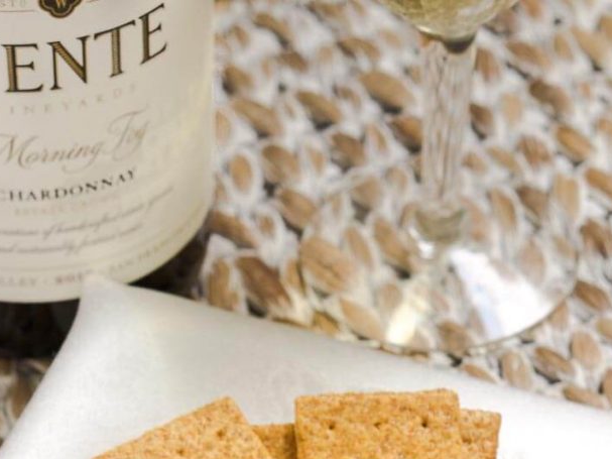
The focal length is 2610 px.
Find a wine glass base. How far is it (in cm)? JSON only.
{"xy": [432, 273], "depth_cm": 67.1}
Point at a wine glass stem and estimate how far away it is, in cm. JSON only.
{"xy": [444, 136], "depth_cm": 64.8}
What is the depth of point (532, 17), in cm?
71.9
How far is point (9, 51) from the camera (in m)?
0.56
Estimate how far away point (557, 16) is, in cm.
72.0
